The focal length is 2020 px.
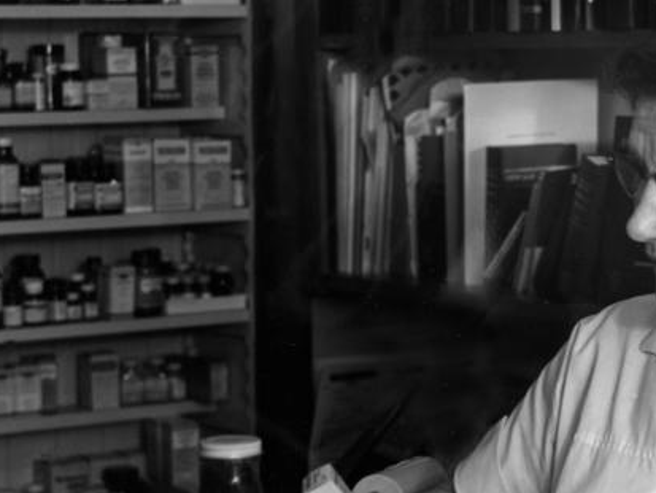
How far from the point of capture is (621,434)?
217 centimetres

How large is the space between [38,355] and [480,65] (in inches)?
63.4

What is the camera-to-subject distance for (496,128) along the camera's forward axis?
3.42 meters

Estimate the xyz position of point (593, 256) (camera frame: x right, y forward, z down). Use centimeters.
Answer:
(43, 323, 2)

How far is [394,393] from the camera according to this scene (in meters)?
3.93

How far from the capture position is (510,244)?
337 cm

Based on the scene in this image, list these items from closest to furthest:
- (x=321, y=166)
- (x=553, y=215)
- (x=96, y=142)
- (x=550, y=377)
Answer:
(x=550, y=377) < (x=553, y=215) < (x=321, y=166) < (x=96, y=142)

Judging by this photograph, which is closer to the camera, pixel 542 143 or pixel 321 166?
pixel 542 143

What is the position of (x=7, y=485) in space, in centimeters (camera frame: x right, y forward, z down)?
(-75, 480, 56)

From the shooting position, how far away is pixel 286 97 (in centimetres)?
423

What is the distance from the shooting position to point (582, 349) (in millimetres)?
2306

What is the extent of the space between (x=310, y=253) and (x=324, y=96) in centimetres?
39

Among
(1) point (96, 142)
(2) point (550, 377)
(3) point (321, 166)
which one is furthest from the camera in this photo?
(1) point (96, 142)

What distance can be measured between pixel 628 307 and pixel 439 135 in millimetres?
1263

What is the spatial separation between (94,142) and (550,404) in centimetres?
264

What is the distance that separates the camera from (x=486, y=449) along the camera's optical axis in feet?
7.78

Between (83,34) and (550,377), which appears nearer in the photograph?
(550,377)

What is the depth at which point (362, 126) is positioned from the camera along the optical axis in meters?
3.79

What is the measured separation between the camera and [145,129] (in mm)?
4813

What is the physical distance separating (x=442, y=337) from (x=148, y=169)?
1.17m

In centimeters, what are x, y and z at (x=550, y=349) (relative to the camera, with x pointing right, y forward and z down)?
(38, 340, 17)

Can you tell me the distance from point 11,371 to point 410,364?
45.7 inches

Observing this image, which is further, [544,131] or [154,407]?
[154,407]
